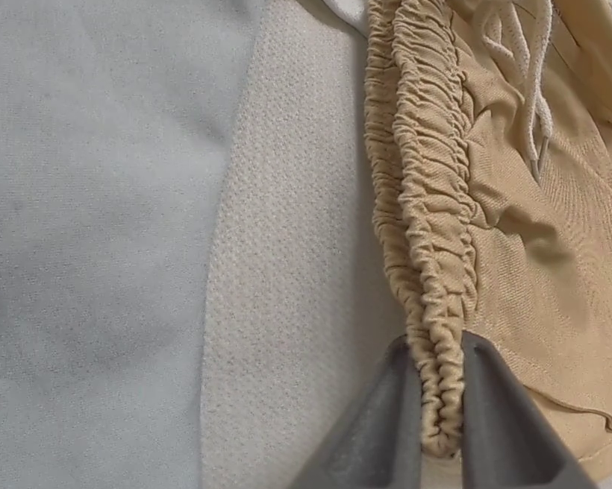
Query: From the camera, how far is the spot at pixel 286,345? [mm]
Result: 93 mm
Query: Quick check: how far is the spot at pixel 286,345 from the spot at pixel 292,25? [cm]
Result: 8.7 cm
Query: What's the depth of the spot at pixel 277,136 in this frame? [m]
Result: 0.101 m
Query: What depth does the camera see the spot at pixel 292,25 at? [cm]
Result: 10.4 cm
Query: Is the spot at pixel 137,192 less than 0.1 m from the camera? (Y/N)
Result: Y
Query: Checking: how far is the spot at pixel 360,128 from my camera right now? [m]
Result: 0.112 m
